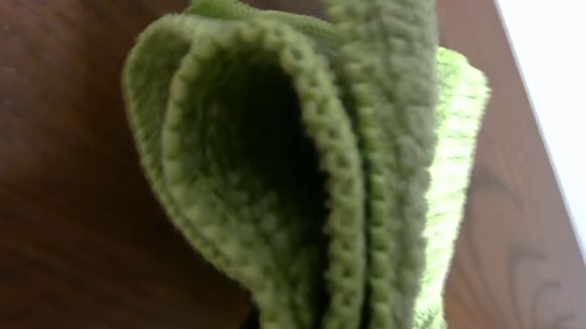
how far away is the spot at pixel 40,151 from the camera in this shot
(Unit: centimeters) Its depth is about 8.5 centimeters.
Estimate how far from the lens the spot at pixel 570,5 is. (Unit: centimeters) Looks like 22.0 centimeters.
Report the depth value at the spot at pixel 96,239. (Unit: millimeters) Maybe 95 millimeters.
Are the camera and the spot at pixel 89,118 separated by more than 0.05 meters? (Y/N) Y
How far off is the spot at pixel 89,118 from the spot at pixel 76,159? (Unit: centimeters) approx 1.0 centimeters
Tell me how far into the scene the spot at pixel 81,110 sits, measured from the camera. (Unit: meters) It's 0.089 meters away.
